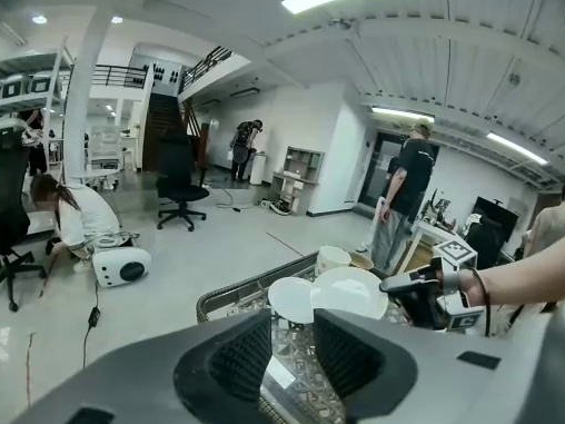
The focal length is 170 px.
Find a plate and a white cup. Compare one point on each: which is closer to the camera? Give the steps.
Plate: at (288, 295), depth ≈ 41.3 cm
White cup: at (330, 258), depth ≈ 47.8 cm
Compare the depths: 41.3 < 47.8
Closer: plate
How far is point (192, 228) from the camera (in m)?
1.810
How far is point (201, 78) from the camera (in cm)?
353.5
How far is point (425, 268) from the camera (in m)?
0.248
